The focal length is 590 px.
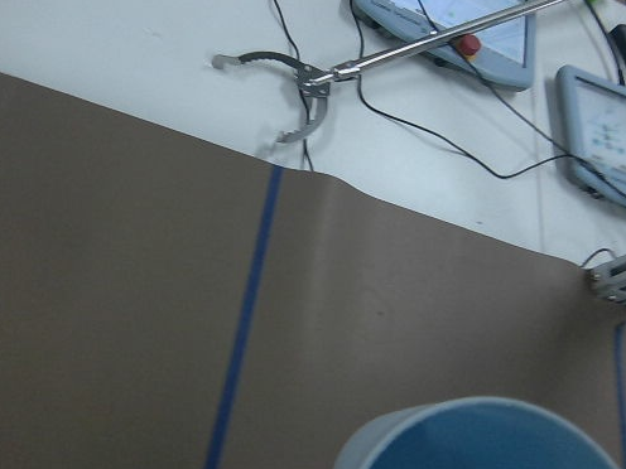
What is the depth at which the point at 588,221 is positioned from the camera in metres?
0.843

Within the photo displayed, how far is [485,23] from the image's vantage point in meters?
0.835

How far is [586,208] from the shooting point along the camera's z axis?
2.788 feet

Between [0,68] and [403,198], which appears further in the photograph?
[403,198]

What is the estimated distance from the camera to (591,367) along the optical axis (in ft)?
1.938

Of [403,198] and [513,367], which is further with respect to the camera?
[403,198]

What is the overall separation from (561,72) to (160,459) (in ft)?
2.694

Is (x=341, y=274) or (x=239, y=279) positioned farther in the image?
(x=341, y=274)

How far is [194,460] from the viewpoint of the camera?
40.8 cm

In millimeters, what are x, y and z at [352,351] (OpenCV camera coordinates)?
(33, 97, 492)

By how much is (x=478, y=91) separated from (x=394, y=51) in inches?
6.69

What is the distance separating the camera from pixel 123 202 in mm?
462

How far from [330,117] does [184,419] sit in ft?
1.418

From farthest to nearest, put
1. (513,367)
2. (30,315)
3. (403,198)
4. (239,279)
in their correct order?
(403,198), (513,367), (239,279), (30,315)

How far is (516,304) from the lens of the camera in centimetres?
58.3

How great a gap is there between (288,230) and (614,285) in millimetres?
346

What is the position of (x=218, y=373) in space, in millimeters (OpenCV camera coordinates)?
(-70, 104, 438)

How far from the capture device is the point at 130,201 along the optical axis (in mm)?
465

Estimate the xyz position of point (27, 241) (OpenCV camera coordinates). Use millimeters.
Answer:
(-208, 5, 420)

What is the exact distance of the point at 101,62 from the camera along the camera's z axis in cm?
62.6

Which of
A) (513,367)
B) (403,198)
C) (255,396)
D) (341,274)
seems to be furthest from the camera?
(403,198)

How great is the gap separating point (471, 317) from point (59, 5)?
546mm

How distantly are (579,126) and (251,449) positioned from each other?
700mm
